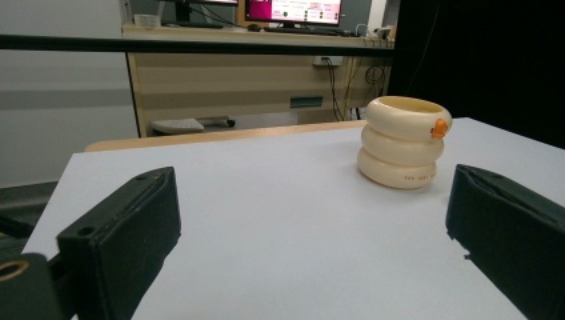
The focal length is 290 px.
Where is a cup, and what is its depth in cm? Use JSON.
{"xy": [407, 128], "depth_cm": 32.9}
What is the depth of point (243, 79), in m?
1.488
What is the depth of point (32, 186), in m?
1.300
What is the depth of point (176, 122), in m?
2.018
